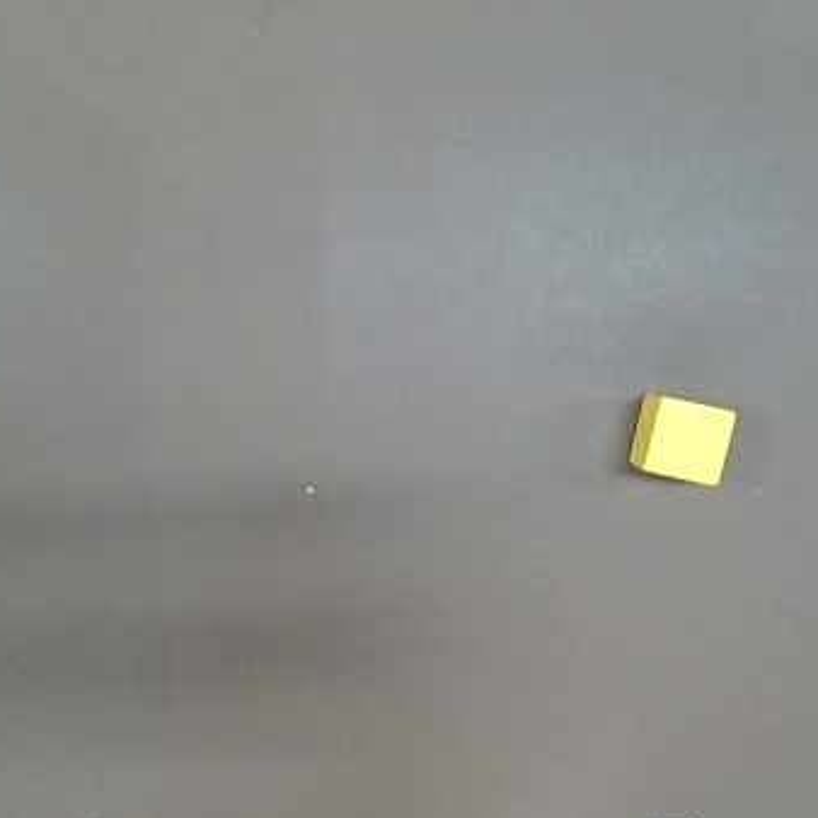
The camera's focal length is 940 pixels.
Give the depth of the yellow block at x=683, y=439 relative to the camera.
60.1 centimeters.
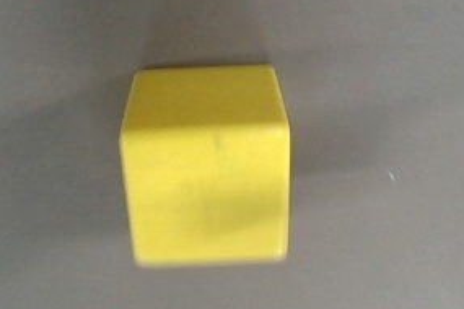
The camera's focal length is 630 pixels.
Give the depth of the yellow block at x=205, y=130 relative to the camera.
19.0 centimeters.
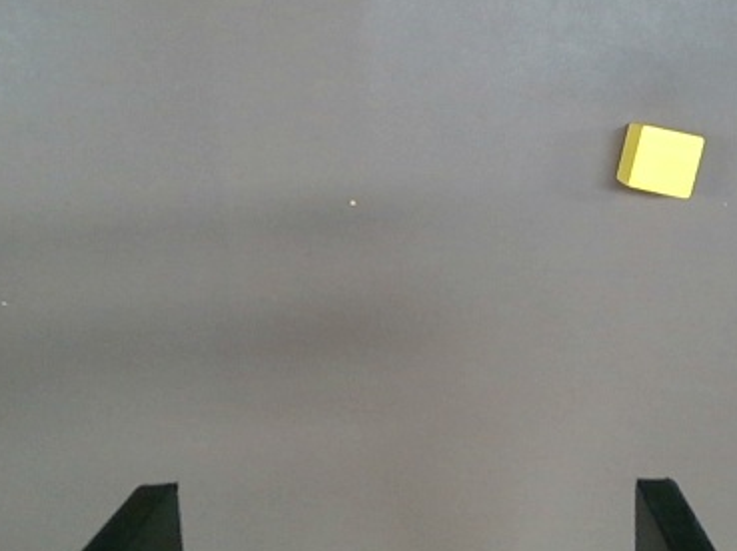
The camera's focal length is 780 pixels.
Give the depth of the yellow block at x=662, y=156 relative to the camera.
60.0 centimeters.
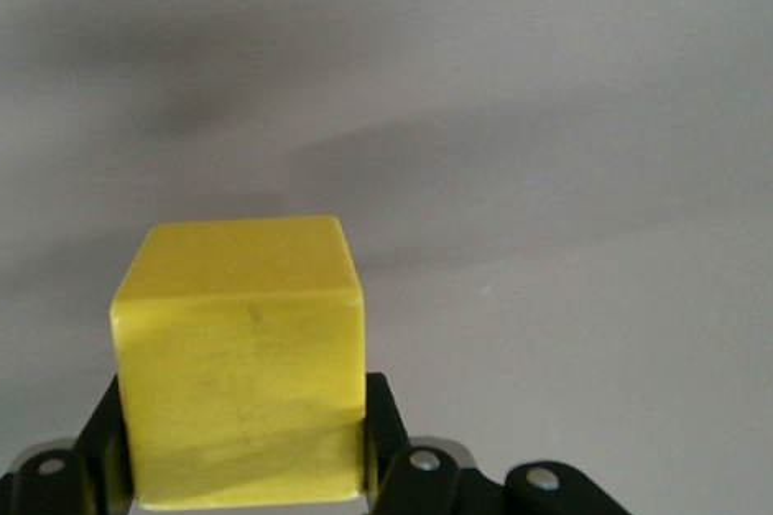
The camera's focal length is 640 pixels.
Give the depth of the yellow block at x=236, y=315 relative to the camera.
12.2 centimeters.
